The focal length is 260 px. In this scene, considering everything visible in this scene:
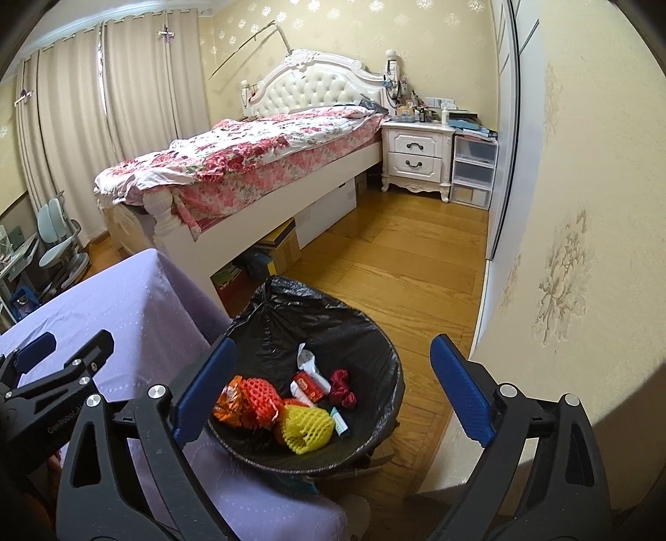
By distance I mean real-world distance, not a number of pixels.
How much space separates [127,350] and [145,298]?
0.082 metres

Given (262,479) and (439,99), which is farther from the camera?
(439,99)

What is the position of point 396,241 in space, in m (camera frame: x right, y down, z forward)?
(0.335, -0.149, 1.358)

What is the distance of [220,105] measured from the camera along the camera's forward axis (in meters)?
2.681

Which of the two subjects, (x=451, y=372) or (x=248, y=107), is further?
(x=248, y=107)

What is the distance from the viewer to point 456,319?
2.947ft

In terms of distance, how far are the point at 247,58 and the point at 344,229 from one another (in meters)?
2.583

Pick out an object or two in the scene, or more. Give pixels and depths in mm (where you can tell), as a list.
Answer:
- red-and-white wrapper (310, 381): 341 mm
- dark red knot (344, 389): 322 mm
- orange foam net (258, 393)
- black-lined bin (316, 333): 393 mm
- yellow foam net (306, 429)

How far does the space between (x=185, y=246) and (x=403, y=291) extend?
33.47 inches

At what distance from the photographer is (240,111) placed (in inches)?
103.16

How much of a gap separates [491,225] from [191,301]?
1443 millimetres

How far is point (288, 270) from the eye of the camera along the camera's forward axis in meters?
1.227

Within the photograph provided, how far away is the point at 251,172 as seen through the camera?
863 mm

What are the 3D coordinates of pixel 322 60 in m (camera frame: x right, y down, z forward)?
(-0.108, -1.915, 1.776)

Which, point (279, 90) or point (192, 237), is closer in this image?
point (192, 237)

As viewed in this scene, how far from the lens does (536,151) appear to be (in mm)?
487

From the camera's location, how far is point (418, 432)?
593mm

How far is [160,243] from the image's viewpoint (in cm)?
62.1
